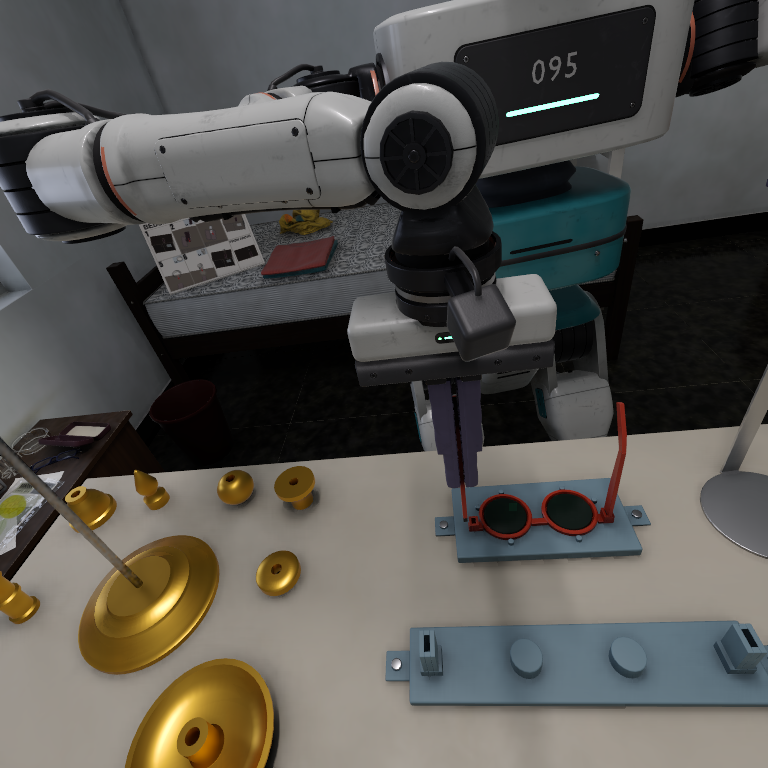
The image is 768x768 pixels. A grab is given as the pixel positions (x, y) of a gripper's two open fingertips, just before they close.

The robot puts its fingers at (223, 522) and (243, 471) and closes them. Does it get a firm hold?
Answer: Yes

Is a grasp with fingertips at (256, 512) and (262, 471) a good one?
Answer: No

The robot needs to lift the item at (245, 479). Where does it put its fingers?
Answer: [[215, 508], [262, 480]]

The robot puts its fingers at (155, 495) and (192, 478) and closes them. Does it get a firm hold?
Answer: No

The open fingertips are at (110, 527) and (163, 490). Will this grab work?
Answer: No

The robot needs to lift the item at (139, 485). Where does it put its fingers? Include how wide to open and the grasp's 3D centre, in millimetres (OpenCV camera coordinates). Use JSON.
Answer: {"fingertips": [[123, 505], [173, 472]], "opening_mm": 69, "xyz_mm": [-311, 138, 577]}

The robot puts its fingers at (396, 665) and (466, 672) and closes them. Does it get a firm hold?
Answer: Yes

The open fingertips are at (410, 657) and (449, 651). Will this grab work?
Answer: Yes

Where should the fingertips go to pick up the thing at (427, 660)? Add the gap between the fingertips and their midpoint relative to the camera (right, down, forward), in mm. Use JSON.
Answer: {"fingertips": [[410, 658], [451, 659]], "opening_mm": 35, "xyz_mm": [40, 237, 375]}

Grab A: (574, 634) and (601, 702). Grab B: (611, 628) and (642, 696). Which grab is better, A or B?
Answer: B

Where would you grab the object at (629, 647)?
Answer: [[596, 639], [658, 682]]

